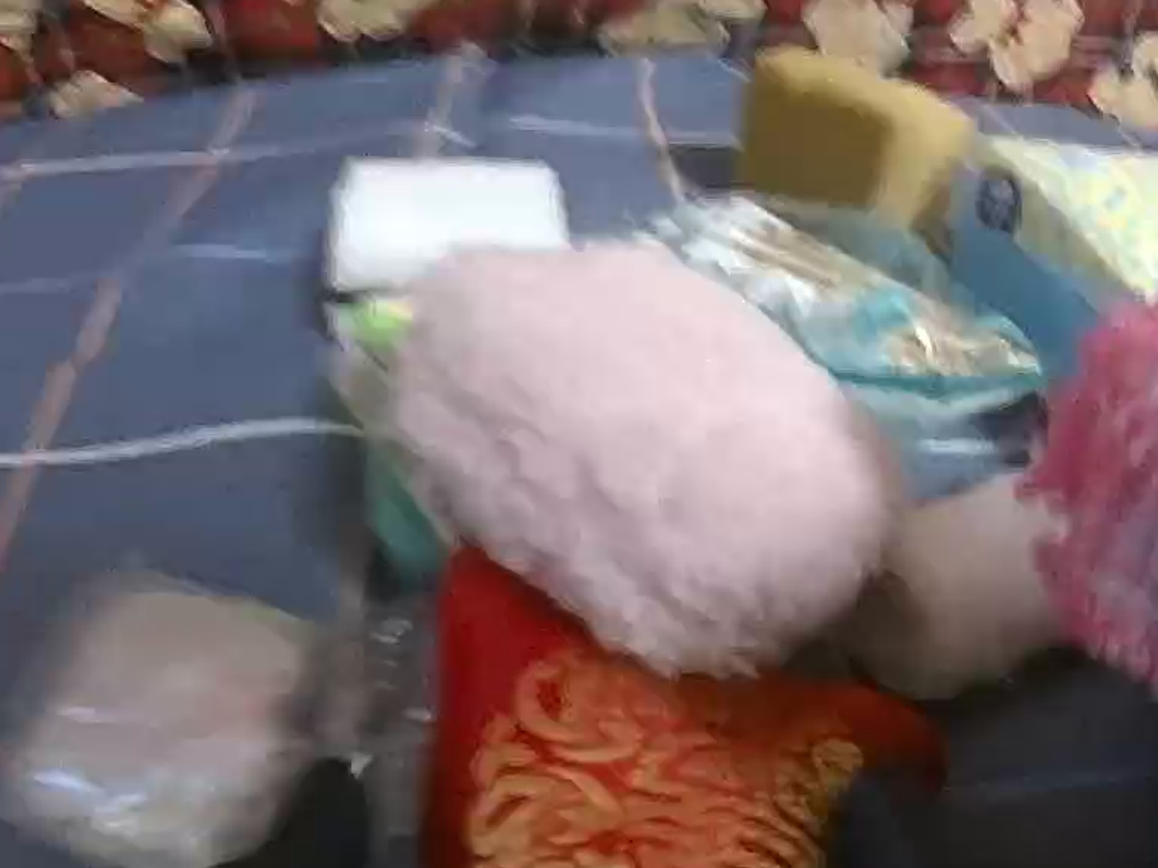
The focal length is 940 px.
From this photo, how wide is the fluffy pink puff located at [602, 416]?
2.8 inches.

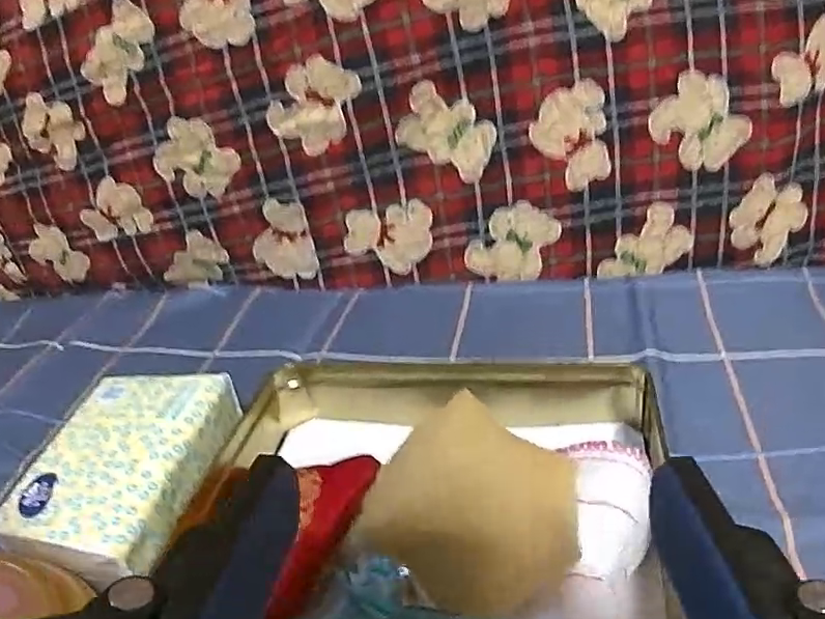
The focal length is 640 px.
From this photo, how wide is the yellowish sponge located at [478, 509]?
2.7 inches.

